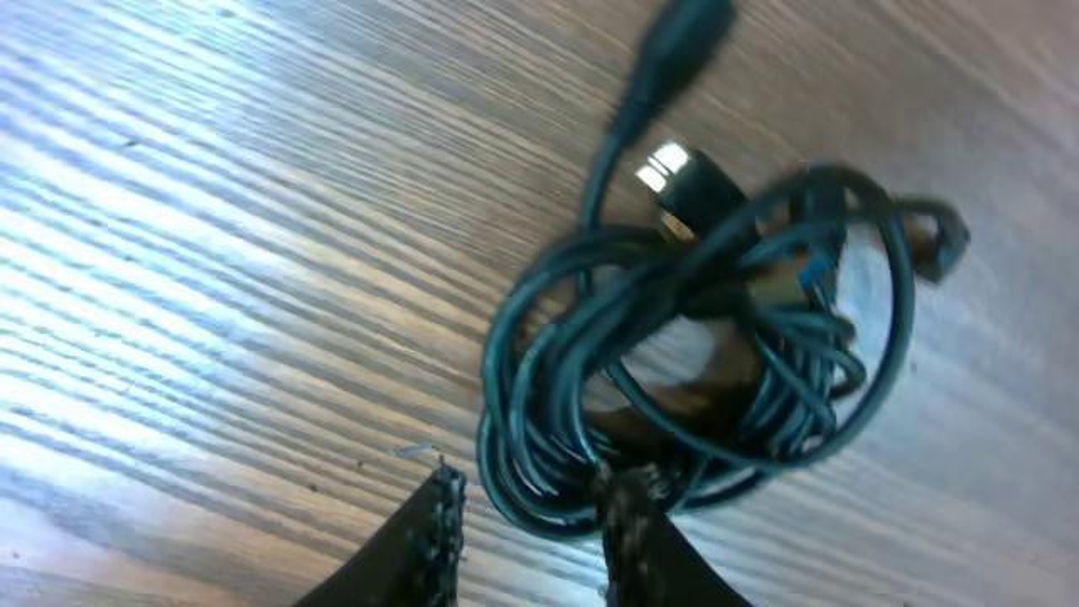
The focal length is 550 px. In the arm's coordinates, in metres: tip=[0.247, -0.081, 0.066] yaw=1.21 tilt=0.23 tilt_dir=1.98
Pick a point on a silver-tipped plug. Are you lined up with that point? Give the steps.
Silver-tipped plug: at (670, 166)
Going straight down, the gripper lands at: (495, 345)
Offset right in the picture ~ 0.053 m
Offset up in the picture ~ 0.053 m
Picture right, in the arm's axes = (cos(yaw), sin(yaw)) = (cos(1.21), sin(1.21)) = (0.353, 0.936)
Picture up, in the arm's axes = (-sin(yaw), cos(yaw)) = (-0.936, 0.353)
Move = offset right * picture right + offset up * picture up = 0.053 * (0.353, 0.936) + 0.053 * (-0.936, 0.353) = (-0.031, 0.068) m
Goal = tip + move = (0.247, -0.081) + (-0.031, 0.068) = (0.216, -0.013) m
Length of the move = sqrt((-0.031)**2 + 0.068**2) = 0.075 m
Lined up (within 0.02 m)? 0.075 >= 0.02, so no
